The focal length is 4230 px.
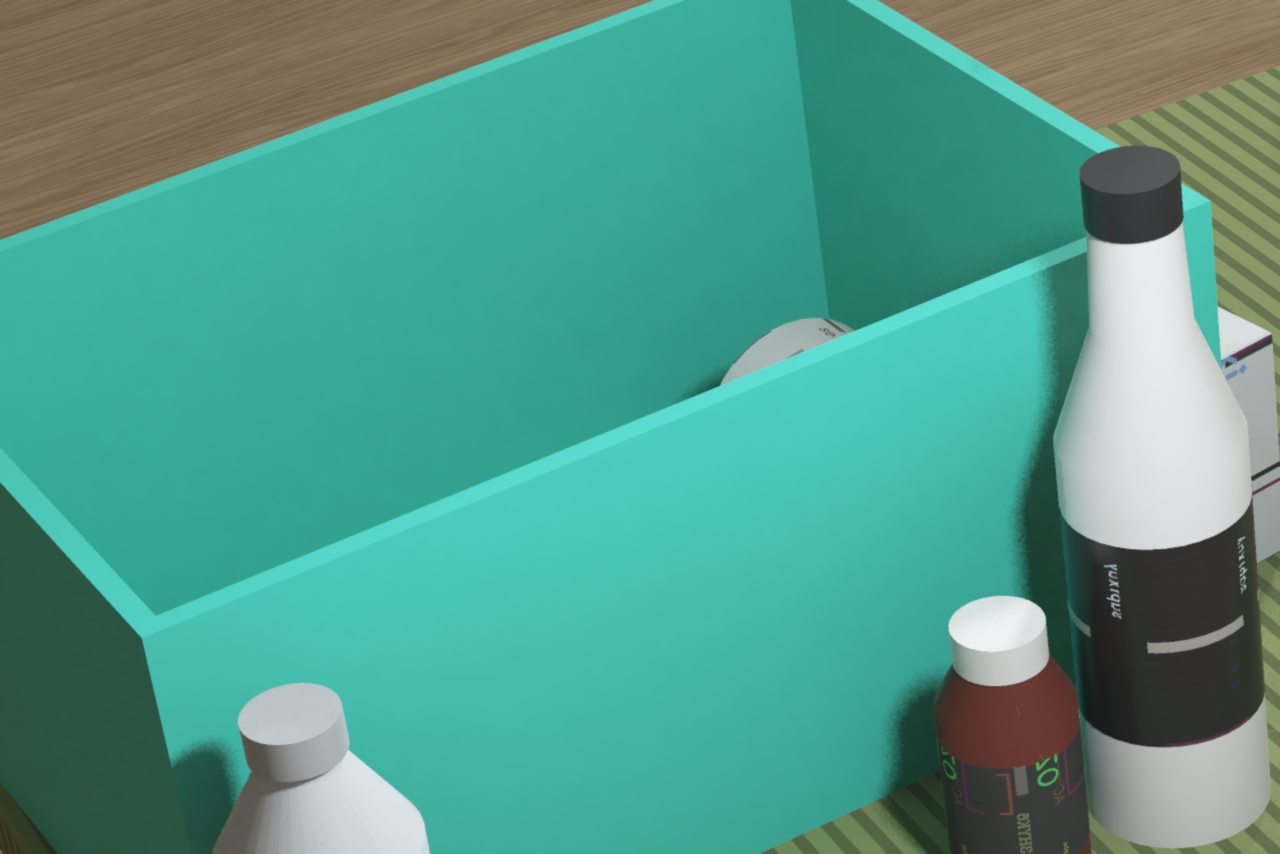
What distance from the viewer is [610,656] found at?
1315 mm

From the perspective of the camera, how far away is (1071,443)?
1296 mm

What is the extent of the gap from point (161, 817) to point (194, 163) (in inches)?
98.44

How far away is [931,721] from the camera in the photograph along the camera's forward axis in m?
1.39

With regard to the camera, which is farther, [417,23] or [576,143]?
[417,23]

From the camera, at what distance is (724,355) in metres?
1.61

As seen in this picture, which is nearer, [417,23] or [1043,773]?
[1043,773]

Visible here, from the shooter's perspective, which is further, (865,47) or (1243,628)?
(865,47)

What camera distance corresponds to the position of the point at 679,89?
1.55m

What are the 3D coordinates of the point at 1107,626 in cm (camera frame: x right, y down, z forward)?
(14.6, 6.2, 131.7)

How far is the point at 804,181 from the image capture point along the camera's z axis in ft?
5.25

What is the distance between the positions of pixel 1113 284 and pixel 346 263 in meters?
0.35

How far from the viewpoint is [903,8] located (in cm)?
382.5

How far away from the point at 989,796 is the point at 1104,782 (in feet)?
0.19

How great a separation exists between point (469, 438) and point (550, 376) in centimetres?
3.8

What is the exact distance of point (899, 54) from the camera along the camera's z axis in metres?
1.50

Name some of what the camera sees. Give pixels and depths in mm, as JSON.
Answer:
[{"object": "bottle", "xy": [1158, 532], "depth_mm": 1291}]

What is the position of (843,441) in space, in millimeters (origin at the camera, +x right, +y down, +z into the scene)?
(64, 5, 1326)
